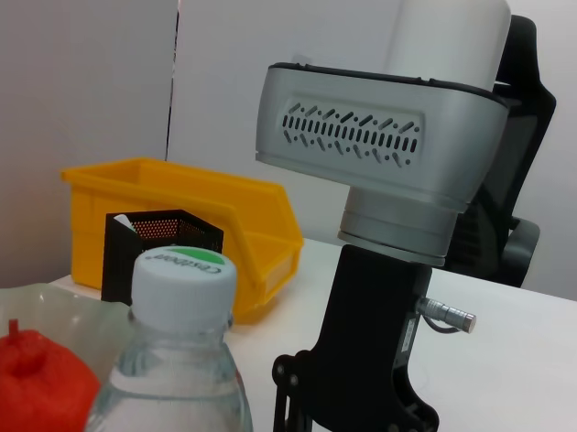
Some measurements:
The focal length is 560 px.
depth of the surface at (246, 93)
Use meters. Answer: 0.849 meters
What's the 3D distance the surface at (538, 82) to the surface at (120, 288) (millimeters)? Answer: 1457 millimeters
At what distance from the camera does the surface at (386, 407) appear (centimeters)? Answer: 24.6 centimeters
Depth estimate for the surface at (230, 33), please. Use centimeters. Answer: 83.2 centimeters
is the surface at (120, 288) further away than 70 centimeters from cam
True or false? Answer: false
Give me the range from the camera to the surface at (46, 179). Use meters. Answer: 0.623 meters
